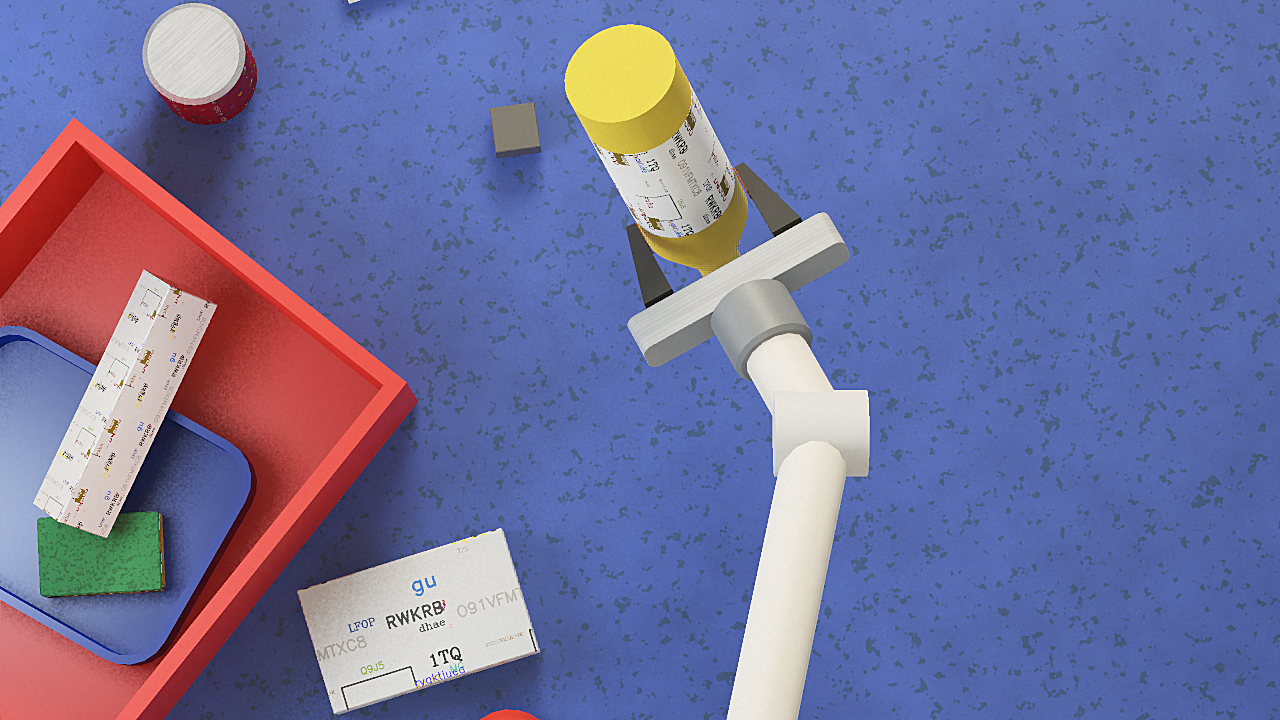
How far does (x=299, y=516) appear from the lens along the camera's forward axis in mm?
3084

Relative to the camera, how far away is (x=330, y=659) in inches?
125.36

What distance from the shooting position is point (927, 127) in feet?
10.756

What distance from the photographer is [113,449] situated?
3.165 metres

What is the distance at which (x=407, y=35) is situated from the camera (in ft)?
10.773

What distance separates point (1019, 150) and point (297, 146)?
535 mm

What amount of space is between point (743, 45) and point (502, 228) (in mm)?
225

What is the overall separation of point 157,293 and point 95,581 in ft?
0.728

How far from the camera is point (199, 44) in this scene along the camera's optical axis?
3172 mm

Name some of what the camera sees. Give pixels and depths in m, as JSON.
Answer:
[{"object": "can", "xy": [200, 63], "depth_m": 3.170}]

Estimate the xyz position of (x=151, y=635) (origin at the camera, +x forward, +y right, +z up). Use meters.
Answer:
(3.238, -0.358, -0.202)

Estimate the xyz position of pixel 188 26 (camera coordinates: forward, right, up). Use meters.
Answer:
(3.173, -0.324, 0.239)

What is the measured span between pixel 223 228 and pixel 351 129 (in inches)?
4.71

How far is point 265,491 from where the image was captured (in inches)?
127.98

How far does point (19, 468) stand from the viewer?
10.659ft
